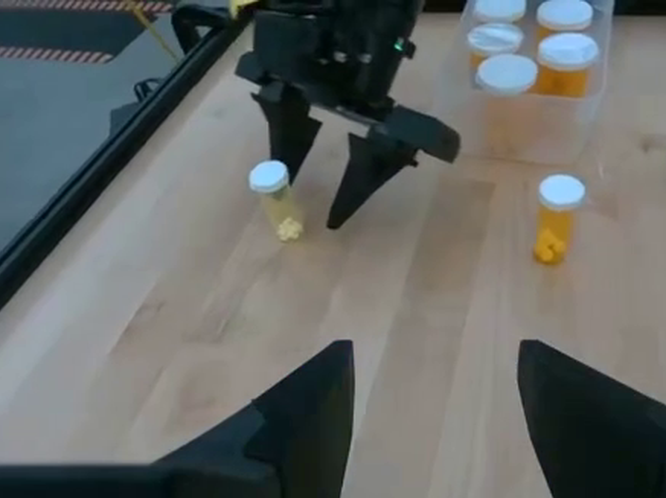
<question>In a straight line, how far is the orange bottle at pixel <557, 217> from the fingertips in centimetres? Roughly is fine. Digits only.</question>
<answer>22</answer>
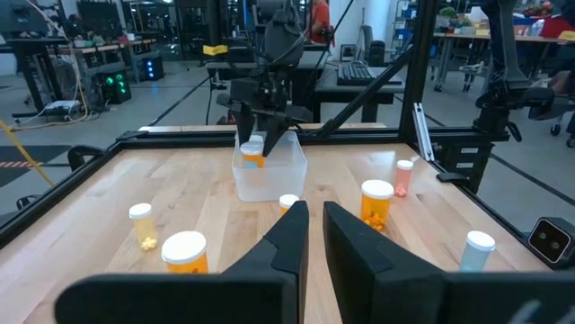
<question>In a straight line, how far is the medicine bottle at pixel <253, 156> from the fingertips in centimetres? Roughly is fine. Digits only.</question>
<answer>42</answer>
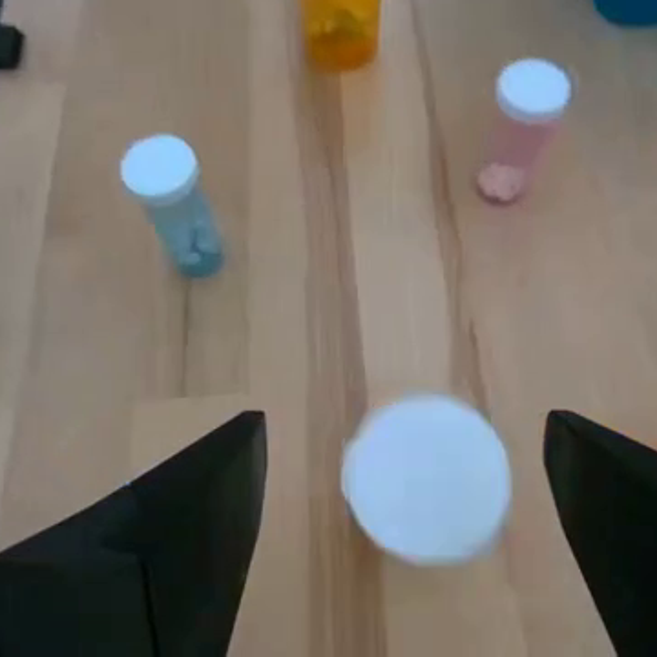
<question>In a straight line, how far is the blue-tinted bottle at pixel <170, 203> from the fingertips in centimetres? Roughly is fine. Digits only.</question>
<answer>14</answer>
